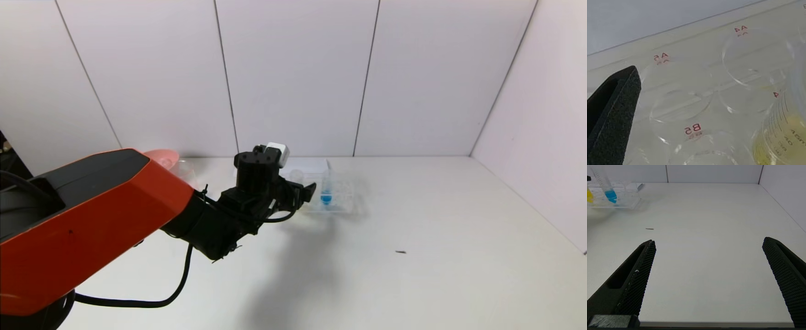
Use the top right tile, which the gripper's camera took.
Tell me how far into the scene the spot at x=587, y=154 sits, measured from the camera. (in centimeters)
8.5 cm
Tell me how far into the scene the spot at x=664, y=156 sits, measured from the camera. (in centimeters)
20.1 cm
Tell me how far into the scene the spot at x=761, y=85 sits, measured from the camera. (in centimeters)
22.2 cm
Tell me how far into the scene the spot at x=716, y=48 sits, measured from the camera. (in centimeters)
24.1 cm
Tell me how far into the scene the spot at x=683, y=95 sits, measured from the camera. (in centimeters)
22.2 cm
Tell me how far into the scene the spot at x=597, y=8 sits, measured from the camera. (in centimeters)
26.6 cm
